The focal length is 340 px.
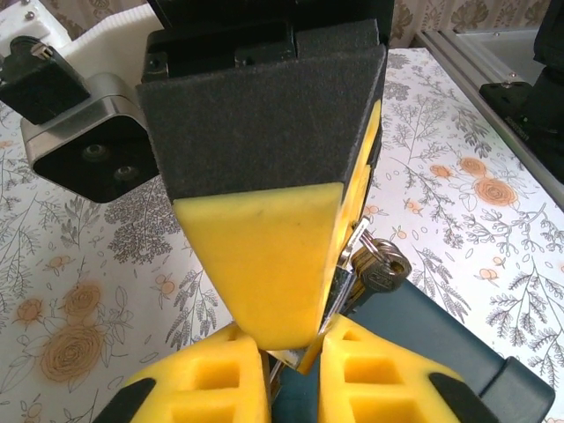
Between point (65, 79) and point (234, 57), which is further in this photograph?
point (65, 79)

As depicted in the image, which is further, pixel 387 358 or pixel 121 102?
pixel 121 102

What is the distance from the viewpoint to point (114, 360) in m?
0.240

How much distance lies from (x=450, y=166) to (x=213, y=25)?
0.350 m

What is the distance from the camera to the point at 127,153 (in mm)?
134

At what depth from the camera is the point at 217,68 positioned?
8.5 centimetres

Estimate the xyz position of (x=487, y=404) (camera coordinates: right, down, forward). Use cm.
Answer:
(6.3, 6.0, 10.5)

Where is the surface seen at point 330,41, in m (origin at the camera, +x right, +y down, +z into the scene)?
(0.010, -0.039, 0.078)

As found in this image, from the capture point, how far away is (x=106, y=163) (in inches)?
5.23

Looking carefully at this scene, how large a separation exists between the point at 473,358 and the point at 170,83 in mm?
123

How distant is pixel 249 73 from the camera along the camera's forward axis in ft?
0.236

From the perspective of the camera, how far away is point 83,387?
22.8 cm

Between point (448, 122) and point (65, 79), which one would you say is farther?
point (448, 122)

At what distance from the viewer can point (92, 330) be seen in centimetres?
25.5

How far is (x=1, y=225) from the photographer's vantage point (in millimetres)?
326

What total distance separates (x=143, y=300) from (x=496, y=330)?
0.270 meters

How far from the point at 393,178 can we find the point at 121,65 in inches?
11.76
